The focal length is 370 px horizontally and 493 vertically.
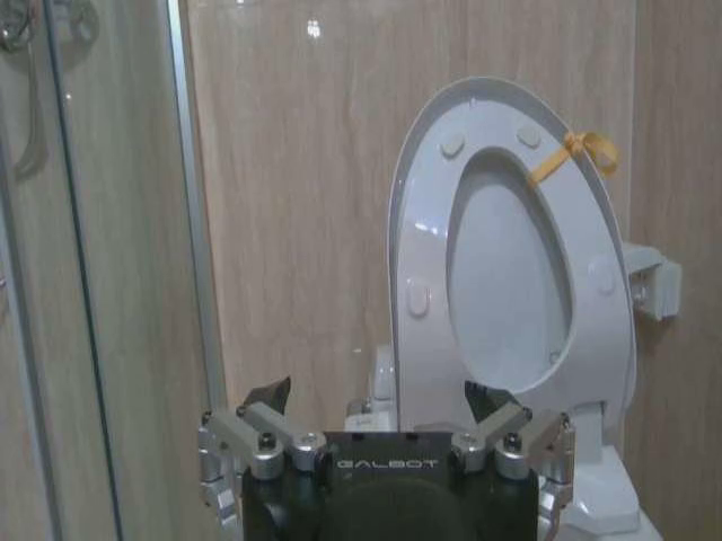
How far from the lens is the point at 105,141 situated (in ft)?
2.615

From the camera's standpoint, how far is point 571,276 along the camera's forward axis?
0.570 m

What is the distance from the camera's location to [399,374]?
0.572 meters

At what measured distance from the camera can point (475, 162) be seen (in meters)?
0.619

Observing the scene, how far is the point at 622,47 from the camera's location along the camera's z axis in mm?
871

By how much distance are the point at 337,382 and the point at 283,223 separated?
0.326 m

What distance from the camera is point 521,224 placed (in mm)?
633

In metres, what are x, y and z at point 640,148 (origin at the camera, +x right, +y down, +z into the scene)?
(0.667, -0.239, 0.872)

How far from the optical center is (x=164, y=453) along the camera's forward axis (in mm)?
766

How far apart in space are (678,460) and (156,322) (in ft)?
3.892

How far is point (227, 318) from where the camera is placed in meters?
0.894

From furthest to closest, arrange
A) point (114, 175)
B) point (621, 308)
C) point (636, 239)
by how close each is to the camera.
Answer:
point (636, 239)
point (114, 175)
point (621, 308)

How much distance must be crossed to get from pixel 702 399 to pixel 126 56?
135.7 centimetres

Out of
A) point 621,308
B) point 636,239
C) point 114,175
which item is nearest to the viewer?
point 621,308

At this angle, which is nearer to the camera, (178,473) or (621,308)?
(621,308)

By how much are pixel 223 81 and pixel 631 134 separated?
1.000m

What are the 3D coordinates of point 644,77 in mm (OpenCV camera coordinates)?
(662, -360, 850)

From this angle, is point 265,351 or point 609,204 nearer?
point 609,204

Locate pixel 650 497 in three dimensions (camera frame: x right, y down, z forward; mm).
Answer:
(712, 411, 900)

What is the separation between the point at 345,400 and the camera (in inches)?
36.35

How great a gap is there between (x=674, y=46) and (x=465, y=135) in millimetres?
560

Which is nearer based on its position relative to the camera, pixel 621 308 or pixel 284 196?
pixel 621 308

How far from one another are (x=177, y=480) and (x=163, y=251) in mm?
391
